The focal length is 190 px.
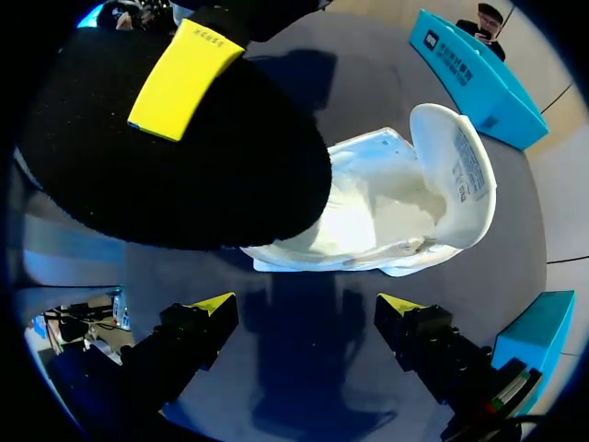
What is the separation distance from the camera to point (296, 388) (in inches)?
7.08

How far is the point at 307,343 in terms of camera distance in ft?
0.630

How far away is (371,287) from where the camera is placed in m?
0.203

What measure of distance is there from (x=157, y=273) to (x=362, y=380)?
30.6 cm

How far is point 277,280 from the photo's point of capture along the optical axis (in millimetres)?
205

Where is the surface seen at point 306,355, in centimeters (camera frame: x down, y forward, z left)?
(15.0, 18.9, 0.1)

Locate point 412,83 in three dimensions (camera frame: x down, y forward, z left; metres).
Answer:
(-0.287, 0.265, -0.211)

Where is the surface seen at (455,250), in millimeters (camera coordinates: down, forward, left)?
(25, 164, -160)

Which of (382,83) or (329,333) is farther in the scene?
(382,83)

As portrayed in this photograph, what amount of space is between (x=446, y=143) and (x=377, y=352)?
0.744 ft

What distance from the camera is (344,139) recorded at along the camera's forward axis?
23.6 centimetres

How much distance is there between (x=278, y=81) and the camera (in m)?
0.259

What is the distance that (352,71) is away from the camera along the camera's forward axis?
26.5 cm

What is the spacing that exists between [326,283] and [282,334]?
78 millimetres

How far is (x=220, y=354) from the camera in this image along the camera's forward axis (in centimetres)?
18.7

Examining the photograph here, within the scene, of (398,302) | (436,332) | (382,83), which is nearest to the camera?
(436,332)

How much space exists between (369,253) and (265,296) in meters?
0.138

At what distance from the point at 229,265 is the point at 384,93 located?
354 mm

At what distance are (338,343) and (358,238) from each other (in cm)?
12.3

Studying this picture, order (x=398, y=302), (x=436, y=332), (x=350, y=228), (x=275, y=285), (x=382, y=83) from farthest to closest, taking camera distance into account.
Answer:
(x=382, y=83)
(x=275, y=285)
(x=350, y=228)
(x=398, y=302)
(x=436, y=332)

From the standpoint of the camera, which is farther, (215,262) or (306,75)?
(306,75)

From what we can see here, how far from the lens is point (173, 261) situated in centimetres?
20.7
